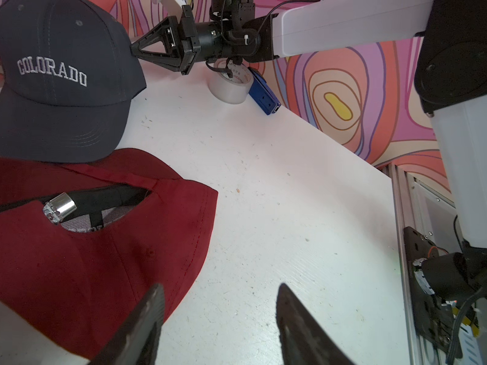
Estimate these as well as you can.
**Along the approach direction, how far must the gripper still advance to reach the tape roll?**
422mm.

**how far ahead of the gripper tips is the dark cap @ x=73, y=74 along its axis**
250mm.

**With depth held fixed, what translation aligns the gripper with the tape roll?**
Right by 27mm; up by 51mm.

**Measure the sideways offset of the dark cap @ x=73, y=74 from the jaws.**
Left by 199mm.

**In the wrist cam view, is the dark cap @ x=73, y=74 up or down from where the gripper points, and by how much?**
Up by 82mm.

